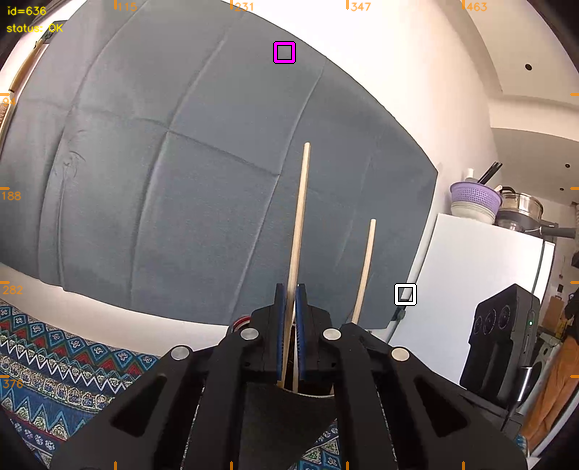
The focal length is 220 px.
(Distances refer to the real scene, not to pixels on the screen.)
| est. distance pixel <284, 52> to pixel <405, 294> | 0.841 metres |
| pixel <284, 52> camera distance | 0.329 metres |
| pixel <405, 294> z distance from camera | 0.739 metres |
